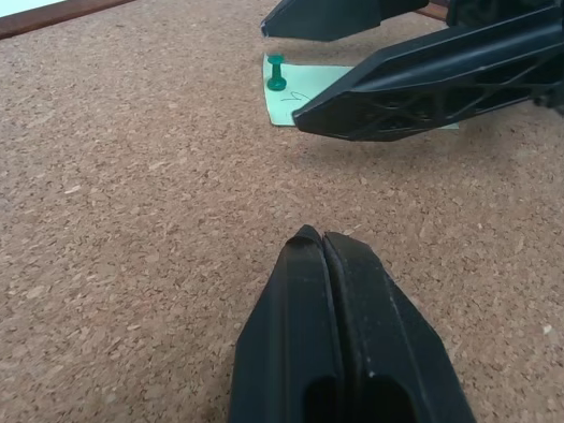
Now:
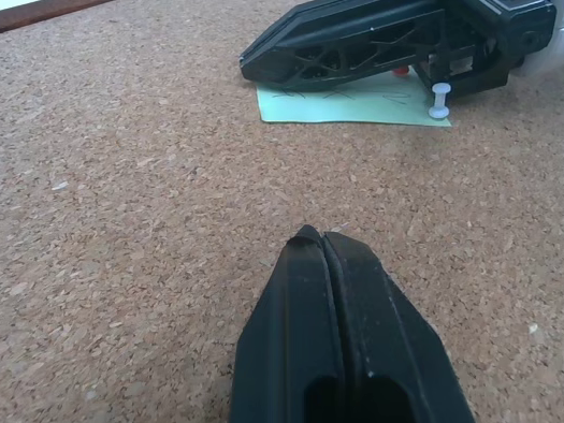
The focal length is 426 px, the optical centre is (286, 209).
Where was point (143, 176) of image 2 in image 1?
[155, 179]
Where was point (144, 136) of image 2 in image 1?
[155, 140]
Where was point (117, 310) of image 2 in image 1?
[134, 313]
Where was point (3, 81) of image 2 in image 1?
[13, 85]
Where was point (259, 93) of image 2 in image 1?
[267, 97]
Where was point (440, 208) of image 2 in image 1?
[451, 210]
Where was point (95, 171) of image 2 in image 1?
[107, 174]
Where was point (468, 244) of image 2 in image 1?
[480, 245]
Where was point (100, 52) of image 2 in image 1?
[108, 56]
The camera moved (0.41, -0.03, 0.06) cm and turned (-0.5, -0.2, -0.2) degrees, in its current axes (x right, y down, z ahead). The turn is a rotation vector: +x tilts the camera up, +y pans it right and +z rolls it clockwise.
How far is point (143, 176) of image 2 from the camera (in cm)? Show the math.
Match in image 1: (155, 179)
Lens distortion: small
Without the rotation = (155, 179) rotated by (0.5, 0.2, 0.2) degrees = (157, 175)
Disparity in x = 157 − 143 = 14 px
Pixels from centre = 157 − 286 = -129 px
Depth = (focal length × move right − pixels from centre × move ahead) / disparity = (426 × 0.41 − (-129) × 0.06) / 14 = (174.66 − (-7.74)) / 14 = 182.4 / 14 = 13.0 cm
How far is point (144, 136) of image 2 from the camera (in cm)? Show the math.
Match in image 1: (155, 140)
Lens distortion: small
Without the rotation = (155, 140) rotated by (0.5, 0.2, 0.2) degrees = (157, 136)
Disparity in x = 157 − 144 = 13 px
Pixels from centre = 157 − 286 = -129 px
Depth = (focal length × move right − pixels from centre × move ahead) / disparity = (426 × 0.41 − (-129) × 0.06) / 13 = (174.66 − (-7.74)) / 13 = 182.4 / 13 = 14.0 cm
